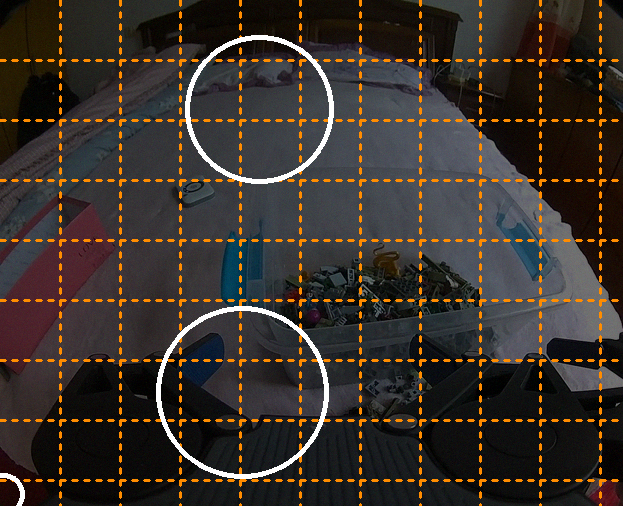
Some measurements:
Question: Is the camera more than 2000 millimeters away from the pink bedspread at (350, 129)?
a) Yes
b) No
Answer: b

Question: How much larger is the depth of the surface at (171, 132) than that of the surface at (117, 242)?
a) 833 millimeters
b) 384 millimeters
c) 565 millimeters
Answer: b

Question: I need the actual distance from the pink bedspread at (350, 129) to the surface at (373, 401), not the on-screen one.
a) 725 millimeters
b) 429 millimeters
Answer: a

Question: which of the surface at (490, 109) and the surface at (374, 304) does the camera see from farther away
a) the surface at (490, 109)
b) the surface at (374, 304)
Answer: a

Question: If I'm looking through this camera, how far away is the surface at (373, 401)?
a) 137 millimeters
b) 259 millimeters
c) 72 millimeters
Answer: b

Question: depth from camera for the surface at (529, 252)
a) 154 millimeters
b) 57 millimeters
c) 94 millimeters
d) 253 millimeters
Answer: d

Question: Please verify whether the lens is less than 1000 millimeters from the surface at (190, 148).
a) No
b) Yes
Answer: b

